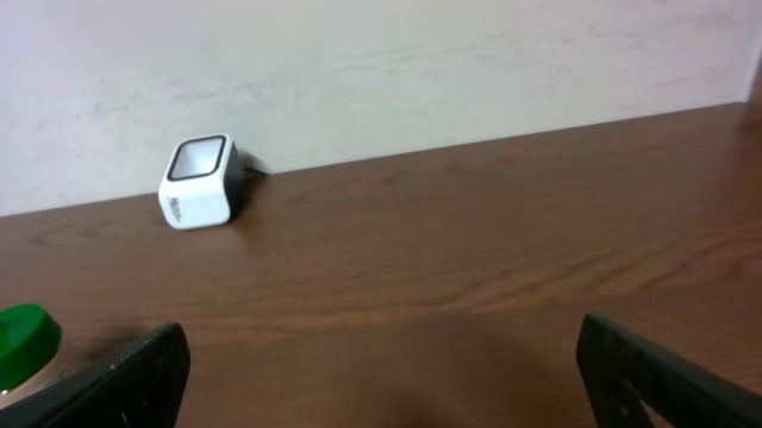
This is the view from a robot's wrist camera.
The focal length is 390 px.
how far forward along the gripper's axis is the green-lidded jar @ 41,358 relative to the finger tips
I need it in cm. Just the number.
11.0
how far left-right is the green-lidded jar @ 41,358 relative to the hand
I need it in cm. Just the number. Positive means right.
-21.6
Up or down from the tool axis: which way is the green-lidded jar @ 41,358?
down
